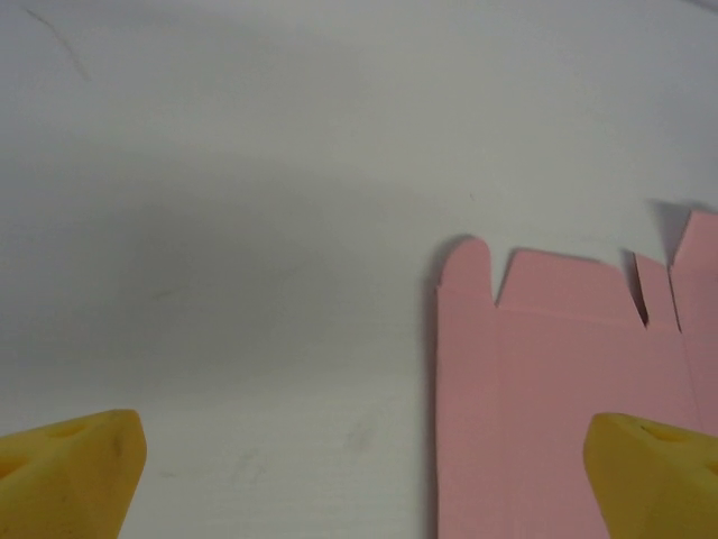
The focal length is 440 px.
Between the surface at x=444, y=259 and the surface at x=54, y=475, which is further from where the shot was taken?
surface at x=444, y=259
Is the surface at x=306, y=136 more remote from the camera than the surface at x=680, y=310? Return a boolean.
false
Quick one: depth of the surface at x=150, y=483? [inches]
6.2
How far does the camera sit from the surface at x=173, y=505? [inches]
6.2
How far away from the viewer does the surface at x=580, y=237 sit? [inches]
10.7
